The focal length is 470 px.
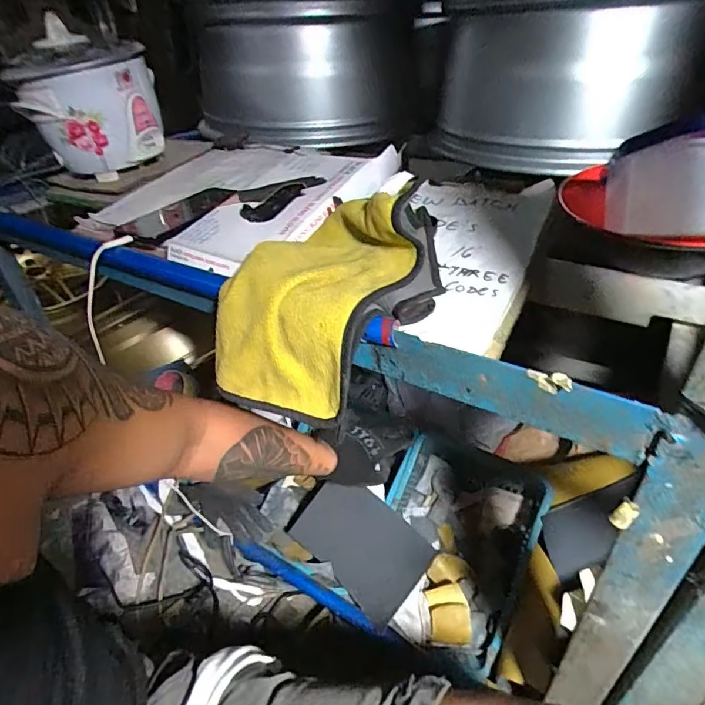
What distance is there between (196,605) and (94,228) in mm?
681

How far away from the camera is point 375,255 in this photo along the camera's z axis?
0.447 m

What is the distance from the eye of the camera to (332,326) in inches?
14.21

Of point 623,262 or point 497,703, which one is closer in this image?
point 497,703

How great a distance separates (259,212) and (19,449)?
0.379 metres

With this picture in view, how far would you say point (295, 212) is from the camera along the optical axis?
506 mm

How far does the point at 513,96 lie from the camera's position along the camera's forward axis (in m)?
0.676

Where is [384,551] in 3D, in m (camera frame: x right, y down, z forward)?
(0.051, 0.315, 0.735)

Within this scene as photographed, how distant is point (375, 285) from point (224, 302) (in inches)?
5.16

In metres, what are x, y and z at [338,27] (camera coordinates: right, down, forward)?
(-0.024, -0.562, 0.806)

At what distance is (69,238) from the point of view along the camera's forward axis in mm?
539

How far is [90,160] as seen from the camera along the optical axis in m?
0.725

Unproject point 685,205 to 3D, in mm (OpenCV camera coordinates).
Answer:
(237, -104, 332)

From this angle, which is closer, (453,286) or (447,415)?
(453,286)

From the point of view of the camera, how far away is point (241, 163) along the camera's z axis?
71.6cm

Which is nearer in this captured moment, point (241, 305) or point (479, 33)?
point (241, 305)

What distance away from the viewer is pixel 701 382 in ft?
0.817

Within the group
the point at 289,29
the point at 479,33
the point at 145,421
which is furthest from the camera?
the point at 289,29

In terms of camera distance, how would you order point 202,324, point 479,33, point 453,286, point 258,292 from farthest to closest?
point 202,324 → point 479,33 → point 453,286 → point 258,292

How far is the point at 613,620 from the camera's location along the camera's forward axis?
39.2 cm

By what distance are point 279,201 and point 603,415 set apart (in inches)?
15.97

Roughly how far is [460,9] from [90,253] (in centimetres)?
59.0

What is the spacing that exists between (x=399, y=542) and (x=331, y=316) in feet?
1.632
